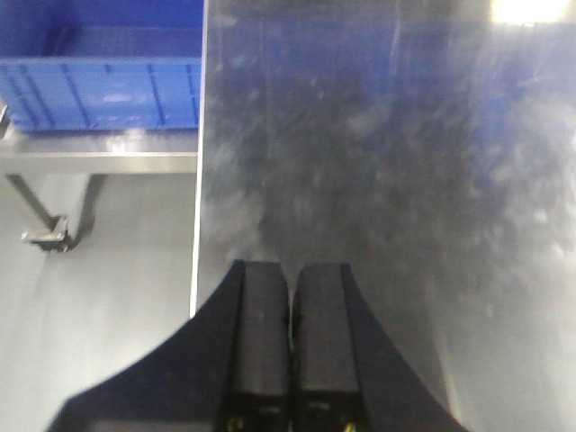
depth to the blue crate at [99, 89] (mm) = 716
real distance the spot at [358, 298] to the blue crate at [99, 89] (mm) = 712
the spot at [498, 178] distance from viewpoint (mm) = 302
farther item, the spot at [148, 284] vs the spot at [155, 405] = spot at [148, 284]
